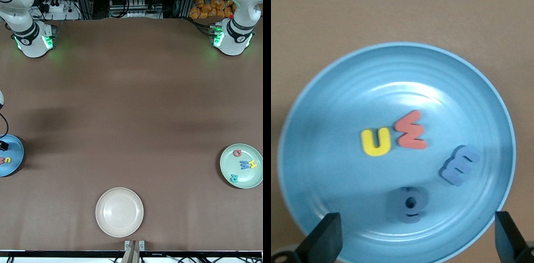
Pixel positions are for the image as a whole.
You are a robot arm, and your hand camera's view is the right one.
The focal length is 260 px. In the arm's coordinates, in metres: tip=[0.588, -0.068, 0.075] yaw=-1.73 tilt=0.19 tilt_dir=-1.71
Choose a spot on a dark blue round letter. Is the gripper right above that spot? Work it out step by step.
Dark blue round letter: at (409, 204)
Spot straight below the gripper: (407, 176)
Error right in the image ~ 0.000 m
Error up in the image ~ -0.026 m
Image right, in the arm's axes = (cos(yaw), sin(yaw)) = (cos(-1.73), sin(-1.73)) = (-0.159, -0.987)
Image up, in the arm's axes = (-sin(yaw), cos(yaw)) = (0.987, -0.159)
Move = error right * image right + error up * image up = 0.000 * (-0.159, -0.987) + (-0.026) * (0.987, -0.159) = (-0.026, 0.004) m
Goal = tip + move = (0.588, -0.068) + (-0.026, 0.004) = (0.562, -0.064) m
Length of the move = sqrt((-0.026)**2 + 0.004**2) = 0.026 m
Lined up (within 0.02 m)? 0.026 >= 0.02, so no
